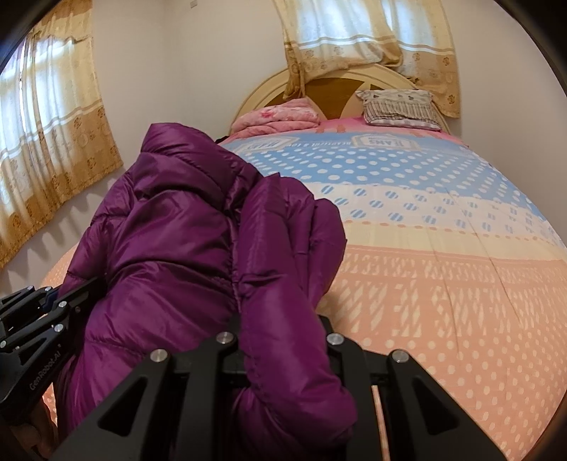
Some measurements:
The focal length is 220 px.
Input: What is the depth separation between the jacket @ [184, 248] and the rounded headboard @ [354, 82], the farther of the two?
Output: About 110.3 cm.
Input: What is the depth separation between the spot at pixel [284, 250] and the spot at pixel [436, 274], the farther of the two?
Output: About 12.5 cm.
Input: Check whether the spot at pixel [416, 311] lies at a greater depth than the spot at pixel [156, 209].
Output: yes
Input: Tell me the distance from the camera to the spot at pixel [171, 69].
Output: It's about 146.7 cm away.
